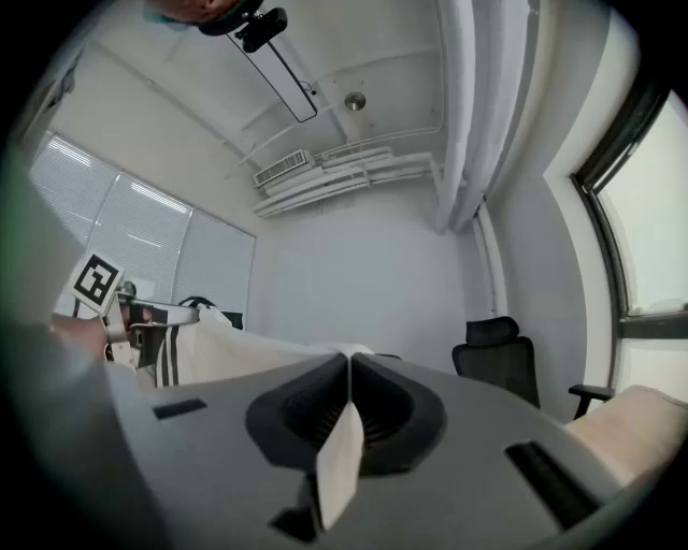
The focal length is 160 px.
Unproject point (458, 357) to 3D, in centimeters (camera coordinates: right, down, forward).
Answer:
(64.7, 50.2, 78.5)

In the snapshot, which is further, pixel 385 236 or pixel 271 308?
pixel 271 308

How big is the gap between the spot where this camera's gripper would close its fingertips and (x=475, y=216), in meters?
1.855

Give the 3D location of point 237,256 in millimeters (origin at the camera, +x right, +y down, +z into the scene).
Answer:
(-1769, -256, 2268)

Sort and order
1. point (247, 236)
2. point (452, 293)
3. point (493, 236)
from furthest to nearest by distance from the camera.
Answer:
point (247, 236) > point (452, 293) > point (493, 236)

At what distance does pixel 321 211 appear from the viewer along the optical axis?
8.561 ft

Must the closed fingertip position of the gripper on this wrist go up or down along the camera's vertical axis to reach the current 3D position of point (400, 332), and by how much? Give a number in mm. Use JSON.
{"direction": "down", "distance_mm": 625}

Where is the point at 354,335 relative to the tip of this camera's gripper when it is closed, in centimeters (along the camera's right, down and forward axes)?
(7.4, 72.0, 178.9)

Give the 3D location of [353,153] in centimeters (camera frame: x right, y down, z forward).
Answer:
(6.2, -168.1, 198.0)

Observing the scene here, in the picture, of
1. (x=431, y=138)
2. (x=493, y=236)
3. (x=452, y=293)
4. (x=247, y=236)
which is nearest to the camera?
(x=493, y=236)

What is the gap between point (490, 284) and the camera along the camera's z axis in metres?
1.155

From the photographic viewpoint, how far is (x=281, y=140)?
203.1 centimetres

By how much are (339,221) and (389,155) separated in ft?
3.827

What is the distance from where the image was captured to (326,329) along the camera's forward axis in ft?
6.708

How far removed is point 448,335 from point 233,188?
3.736m

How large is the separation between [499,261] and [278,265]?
290.1 cm

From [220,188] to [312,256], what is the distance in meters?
1.873

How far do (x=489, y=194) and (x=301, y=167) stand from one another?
2.242 meters

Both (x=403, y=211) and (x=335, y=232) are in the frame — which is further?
(x=335, y=232)

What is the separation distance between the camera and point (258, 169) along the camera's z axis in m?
2.590

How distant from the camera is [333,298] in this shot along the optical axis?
2117 mm

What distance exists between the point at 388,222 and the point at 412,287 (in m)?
0.916

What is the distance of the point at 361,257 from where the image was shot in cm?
211.8

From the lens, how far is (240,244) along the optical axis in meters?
2.342

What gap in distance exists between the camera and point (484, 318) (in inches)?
55.28

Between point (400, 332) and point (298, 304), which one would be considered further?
point (298, 304)

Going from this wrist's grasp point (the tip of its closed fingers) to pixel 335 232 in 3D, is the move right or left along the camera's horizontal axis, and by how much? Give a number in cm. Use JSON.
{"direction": "left", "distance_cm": 18.3}
